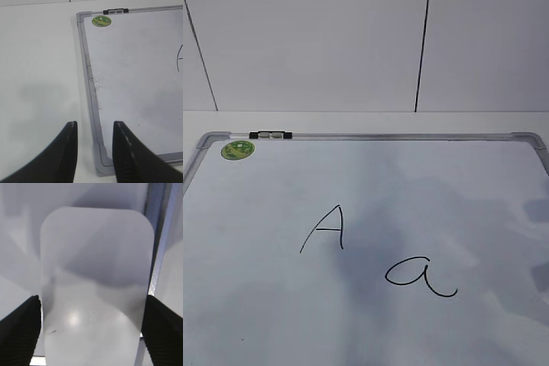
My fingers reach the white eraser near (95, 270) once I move 0 centimeters right, 3 centimeters up and 1 centimeter back.
